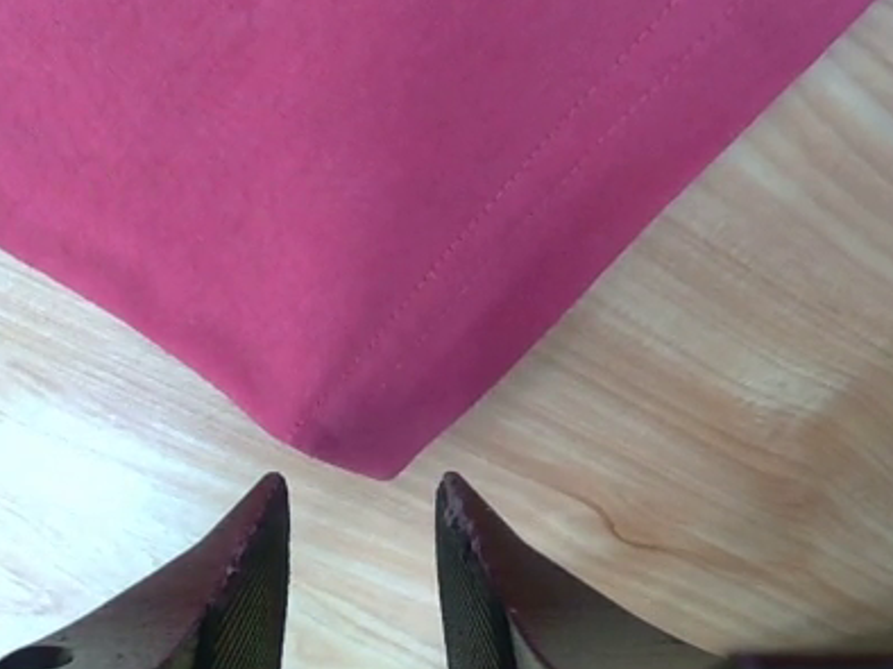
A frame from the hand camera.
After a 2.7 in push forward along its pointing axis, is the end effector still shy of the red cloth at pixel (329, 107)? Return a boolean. false
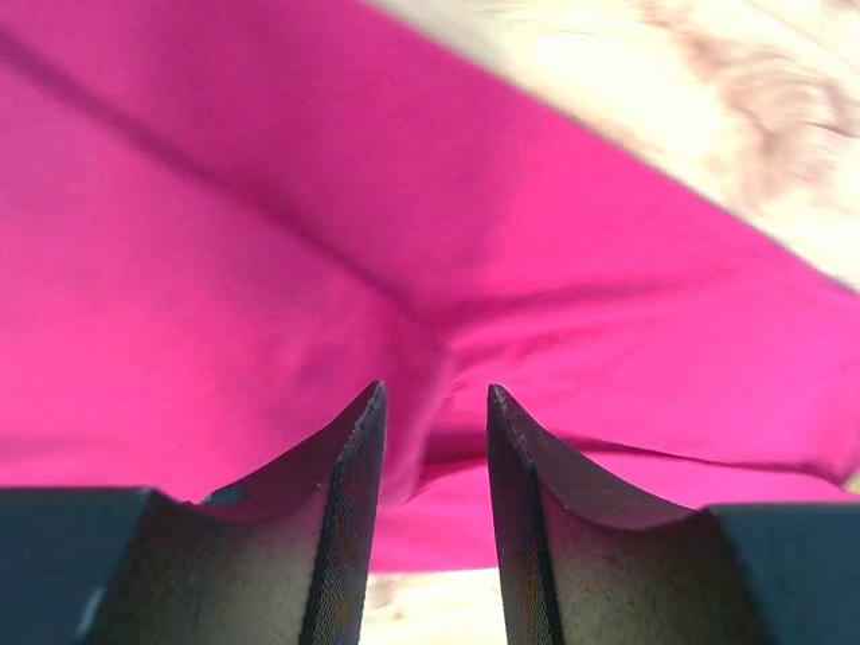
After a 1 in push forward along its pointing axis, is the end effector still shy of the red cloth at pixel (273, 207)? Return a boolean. true
